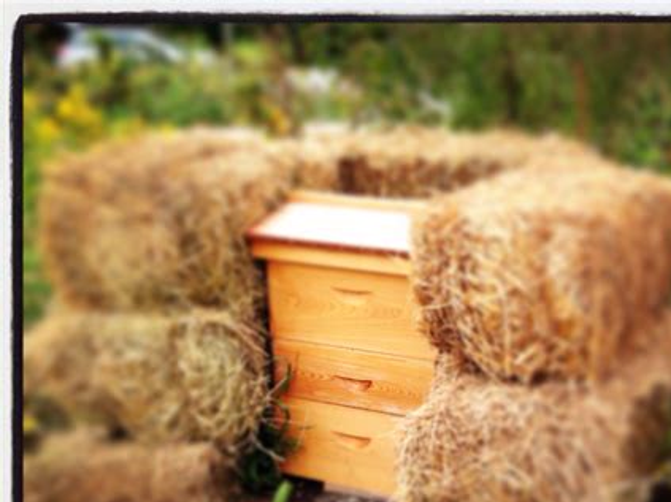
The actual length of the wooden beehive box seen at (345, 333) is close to seventy-three centimetres.
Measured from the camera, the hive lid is three hundred sixty-five centimetres away.
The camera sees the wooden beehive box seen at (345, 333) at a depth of three hundred sixty centimetres.
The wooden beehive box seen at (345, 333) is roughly thirty-five centimetres across.
